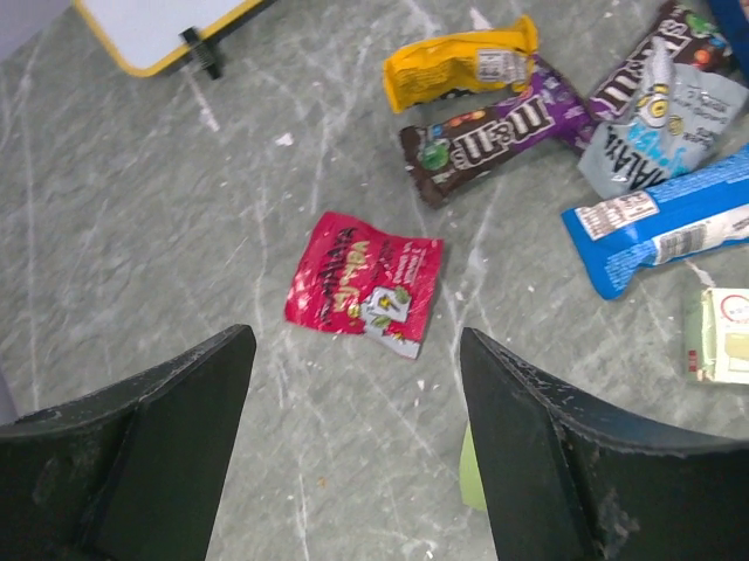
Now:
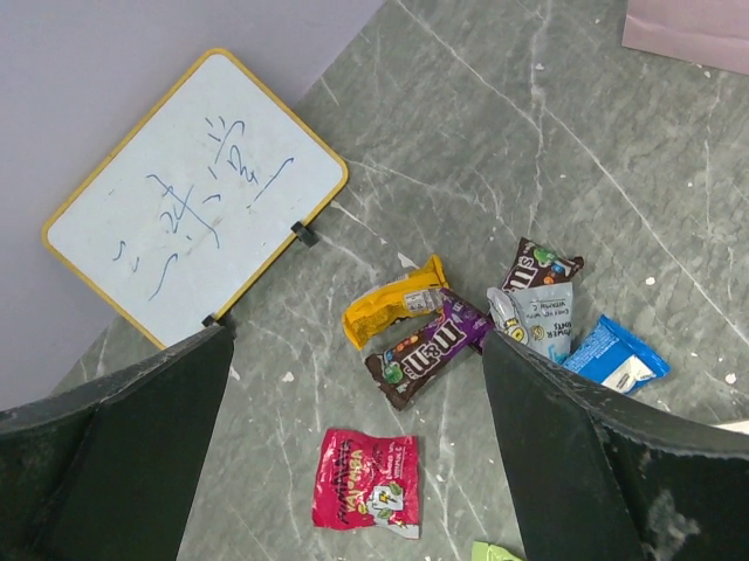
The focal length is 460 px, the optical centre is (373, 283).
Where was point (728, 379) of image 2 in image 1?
out of view
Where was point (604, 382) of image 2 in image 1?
[722, 216]
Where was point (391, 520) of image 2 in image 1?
[387, 331]
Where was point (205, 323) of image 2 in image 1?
[184, 36]
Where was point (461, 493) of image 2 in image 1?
[482, 319]
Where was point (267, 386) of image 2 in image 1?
[254, 146]
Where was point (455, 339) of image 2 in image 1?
[538, 125]
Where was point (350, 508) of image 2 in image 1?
[337, 308]
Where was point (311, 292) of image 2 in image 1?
[339, 37]
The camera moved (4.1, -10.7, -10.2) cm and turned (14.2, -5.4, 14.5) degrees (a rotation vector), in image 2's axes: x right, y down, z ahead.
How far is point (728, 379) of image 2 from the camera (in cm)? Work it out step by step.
Match in image 1: out of view, so can't triangulate
Depth by eye ≈ 35.3 cm
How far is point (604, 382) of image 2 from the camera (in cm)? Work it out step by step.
Match in image 1: (722, 216)
Lens distortion: small
Without the rotation = (722, 216) rotated by (-14.2, 5.4, -14.5) degrees = (768, 234)
Disparity in x = 768 - 604 = 164 px
Pixels from centre = 768 - 373 = 395 px
Depth = (focal length * move right - pixels from centre * move ahead) / disparity = (460 * 4.1 - 395 * (-10.2)) / 164 = (1886 - (-4029)) / 164 = 5915 / 164 = 36.1 cm
